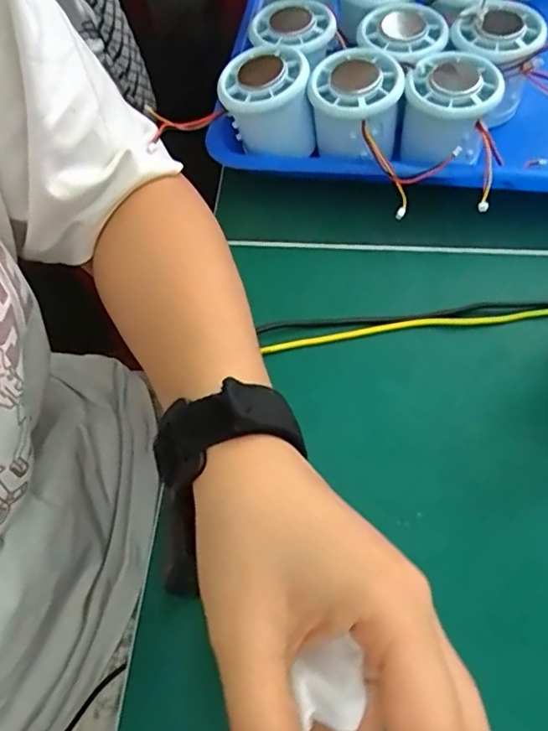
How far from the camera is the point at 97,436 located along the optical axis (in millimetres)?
445

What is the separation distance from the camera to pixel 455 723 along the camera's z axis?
5.66 inches

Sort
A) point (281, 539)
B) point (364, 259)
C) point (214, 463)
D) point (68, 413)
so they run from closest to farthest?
point (281, 539), point (214, 463), point (364, 259), point (68, 413)

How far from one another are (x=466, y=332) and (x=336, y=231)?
0.105 metres

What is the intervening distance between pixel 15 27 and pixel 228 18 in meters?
0.907

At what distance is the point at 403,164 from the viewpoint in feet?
1.170

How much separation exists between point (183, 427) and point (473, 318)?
0.192 metres

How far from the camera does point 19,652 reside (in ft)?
1.170

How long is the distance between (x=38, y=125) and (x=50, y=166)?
0.021m

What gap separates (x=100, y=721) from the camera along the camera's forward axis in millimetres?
396

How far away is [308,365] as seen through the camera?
1.067 ft

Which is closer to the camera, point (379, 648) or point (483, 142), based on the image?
point (379, 648)

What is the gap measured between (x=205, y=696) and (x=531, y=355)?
9.53 inches

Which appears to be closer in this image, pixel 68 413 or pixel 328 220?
pixel 328 220

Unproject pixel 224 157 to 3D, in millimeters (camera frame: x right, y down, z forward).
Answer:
(-32, -135, 373)

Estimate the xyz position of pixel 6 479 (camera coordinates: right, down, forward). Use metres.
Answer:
(-0.144, 0.061, 0.310)

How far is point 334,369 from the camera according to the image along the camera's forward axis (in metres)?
0.324

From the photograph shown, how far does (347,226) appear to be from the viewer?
366 mm

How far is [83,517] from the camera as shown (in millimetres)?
396

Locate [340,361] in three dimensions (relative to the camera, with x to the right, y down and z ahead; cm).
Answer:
(3.8, -0.2, 32.6)

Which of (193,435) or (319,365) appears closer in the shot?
(193,435)

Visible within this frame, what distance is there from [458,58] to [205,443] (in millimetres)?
288

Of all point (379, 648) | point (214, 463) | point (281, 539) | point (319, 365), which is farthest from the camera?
point (319, 365)
